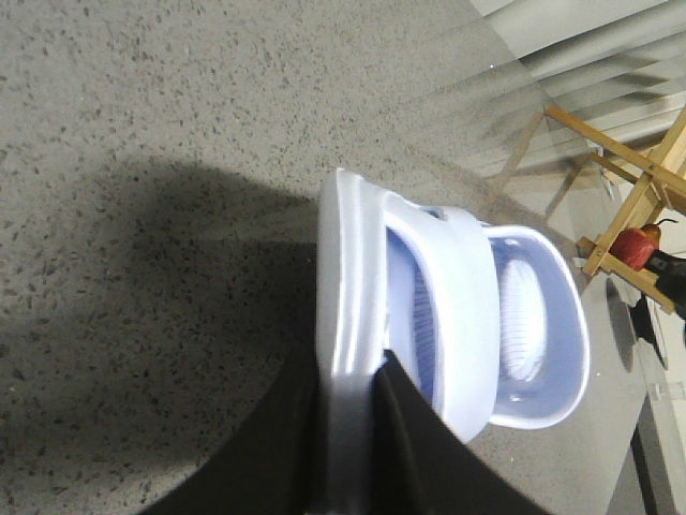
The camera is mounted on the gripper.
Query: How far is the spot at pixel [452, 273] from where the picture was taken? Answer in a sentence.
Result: It's about 15.2 centimeters away.
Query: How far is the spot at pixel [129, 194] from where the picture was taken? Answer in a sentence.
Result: It's about 17.9 centimeters away.
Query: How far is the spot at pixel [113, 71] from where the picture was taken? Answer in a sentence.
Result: It's about 18.4 centimeters away.
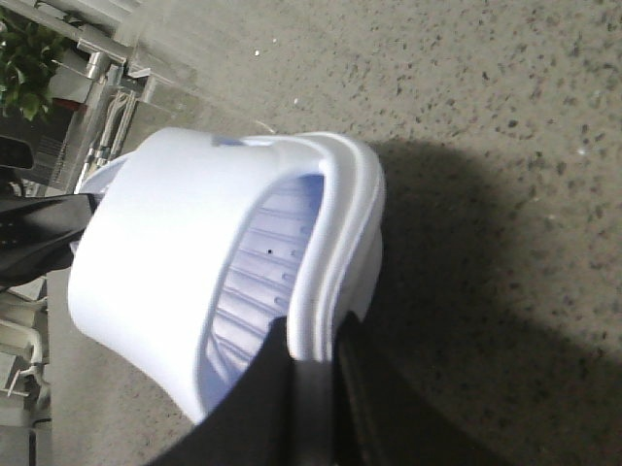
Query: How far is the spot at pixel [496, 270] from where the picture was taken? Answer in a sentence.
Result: It's about 13.8 centimeters away.
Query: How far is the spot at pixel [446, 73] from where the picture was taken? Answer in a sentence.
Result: It's about 18.2 centimeters away.
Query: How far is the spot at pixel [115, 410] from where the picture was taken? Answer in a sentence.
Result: It's about 37.4 centimeters away.
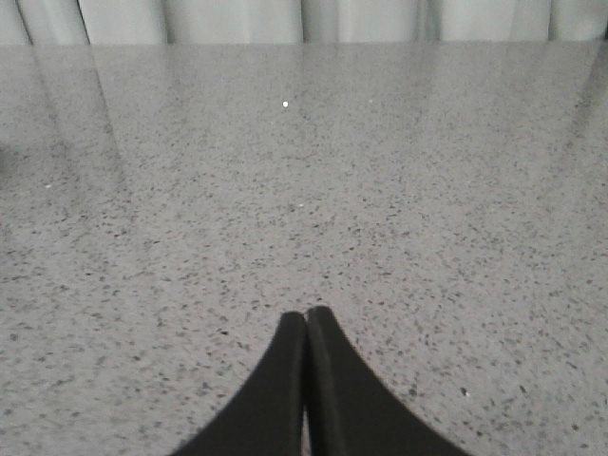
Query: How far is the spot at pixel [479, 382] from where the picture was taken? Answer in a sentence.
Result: It's about 16.5 centimeters away.
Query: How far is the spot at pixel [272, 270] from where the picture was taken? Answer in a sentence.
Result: It's about 21.8 centimeters away.
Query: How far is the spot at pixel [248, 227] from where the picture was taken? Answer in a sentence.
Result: It's about 24.7 centimeters away.
